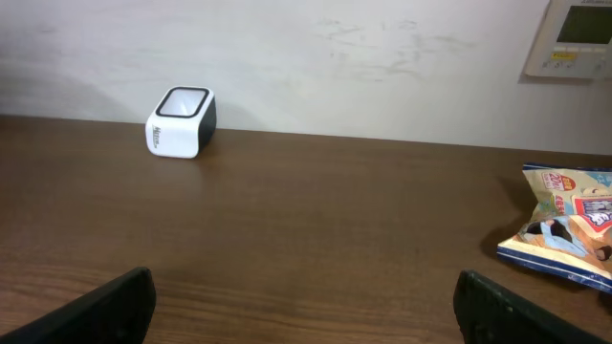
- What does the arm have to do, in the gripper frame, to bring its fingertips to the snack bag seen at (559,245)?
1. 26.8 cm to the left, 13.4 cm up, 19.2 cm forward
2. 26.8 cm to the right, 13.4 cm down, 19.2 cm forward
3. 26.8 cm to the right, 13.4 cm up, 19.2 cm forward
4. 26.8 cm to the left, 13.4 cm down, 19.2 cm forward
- 2. 26.8 cm to the right, 13.4 cm down, 19.2 cm forward
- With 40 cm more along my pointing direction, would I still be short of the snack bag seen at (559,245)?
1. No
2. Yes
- 1. No
